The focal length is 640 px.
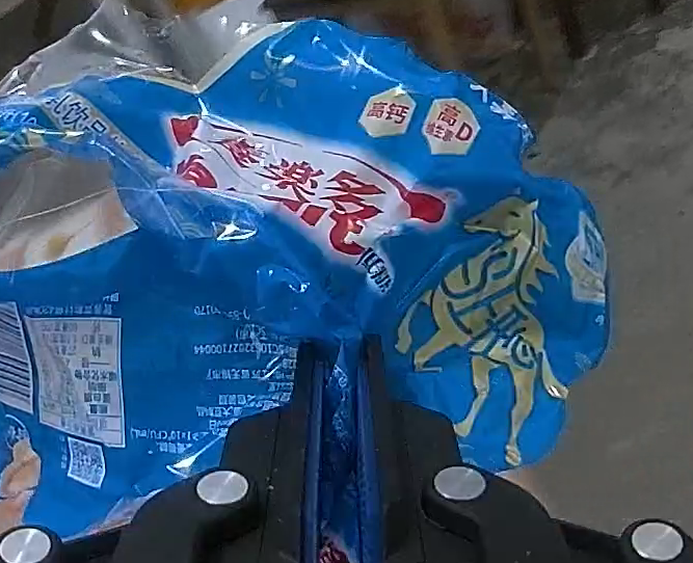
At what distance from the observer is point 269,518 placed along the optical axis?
0.075m

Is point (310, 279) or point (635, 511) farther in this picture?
point (635, 511)

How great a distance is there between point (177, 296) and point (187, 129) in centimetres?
3.5

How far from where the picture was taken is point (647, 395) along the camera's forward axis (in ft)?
2.440

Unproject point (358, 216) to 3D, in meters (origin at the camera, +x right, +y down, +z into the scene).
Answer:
(0.002, -0.012, 0.120)

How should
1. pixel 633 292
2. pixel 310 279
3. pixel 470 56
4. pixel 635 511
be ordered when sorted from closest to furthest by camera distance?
1. pixel 310 279
2. pixel 635 511
3. pixel 633 292
4. pixel 470 56

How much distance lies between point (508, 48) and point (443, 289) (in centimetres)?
150.6

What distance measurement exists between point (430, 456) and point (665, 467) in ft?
2.339

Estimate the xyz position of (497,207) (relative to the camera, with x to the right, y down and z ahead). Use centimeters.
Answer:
(3.1, -1.5, 12.8)

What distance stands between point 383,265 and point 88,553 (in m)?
0.072

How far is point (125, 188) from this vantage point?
0.117 m

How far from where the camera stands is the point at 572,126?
119.0 centimetres

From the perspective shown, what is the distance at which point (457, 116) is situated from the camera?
13.1cm

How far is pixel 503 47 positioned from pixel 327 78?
1.481m

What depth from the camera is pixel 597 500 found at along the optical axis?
0.680m

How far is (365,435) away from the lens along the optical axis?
90mm

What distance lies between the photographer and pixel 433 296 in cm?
12.5

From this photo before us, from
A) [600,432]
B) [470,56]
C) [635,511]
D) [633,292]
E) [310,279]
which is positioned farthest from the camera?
[470,56]

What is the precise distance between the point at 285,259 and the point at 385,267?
0.75 inches

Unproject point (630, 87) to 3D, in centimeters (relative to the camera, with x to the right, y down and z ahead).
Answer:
(59.6, -39.0, 120.1)

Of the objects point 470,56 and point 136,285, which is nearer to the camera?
point 136,285

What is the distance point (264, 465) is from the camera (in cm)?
8.3

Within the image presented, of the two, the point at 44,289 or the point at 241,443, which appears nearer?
the point at 241,443
